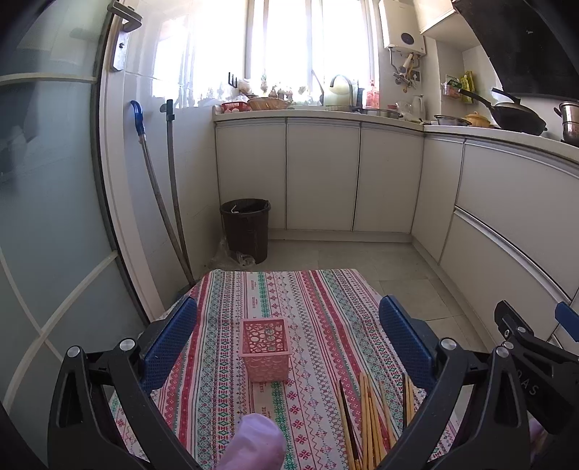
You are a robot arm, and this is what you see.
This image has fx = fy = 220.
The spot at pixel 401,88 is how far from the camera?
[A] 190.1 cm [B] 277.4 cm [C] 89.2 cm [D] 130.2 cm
D
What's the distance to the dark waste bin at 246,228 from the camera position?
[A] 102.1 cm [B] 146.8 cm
A
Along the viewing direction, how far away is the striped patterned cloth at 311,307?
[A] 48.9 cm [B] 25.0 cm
A
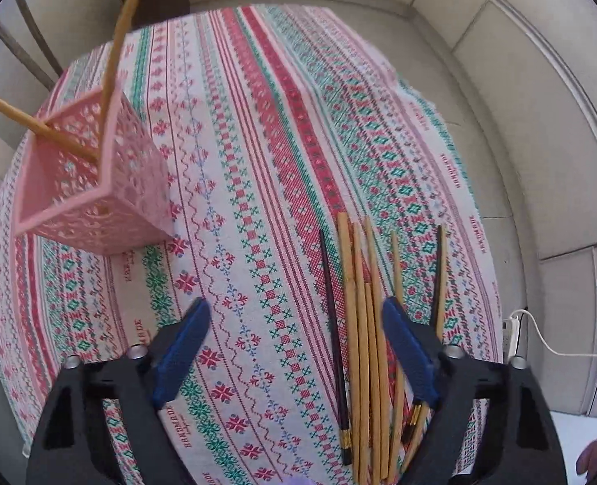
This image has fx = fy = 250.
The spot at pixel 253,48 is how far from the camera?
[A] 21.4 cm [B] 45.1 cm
A
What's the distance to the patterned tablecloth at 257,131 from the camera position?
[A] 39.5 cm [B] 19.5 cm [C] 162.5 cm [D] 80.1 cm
B
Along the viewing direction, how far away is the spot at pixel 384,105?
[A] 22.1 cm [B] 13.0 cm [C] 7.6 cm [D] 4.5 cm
A
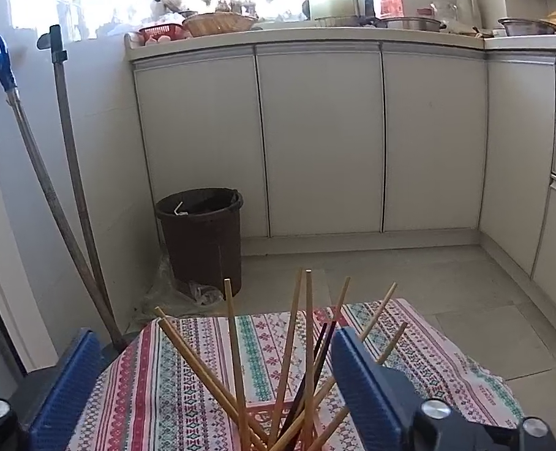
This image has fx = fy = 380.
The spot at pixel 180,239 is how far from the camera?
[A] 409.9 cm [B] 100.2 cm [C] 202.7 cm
B
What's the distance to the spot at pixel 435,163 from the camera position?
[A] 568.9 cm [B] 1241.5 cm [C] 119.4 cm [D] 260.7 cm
C
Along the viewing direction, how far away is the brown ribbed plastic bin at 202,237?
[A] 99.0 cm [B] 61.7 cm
A
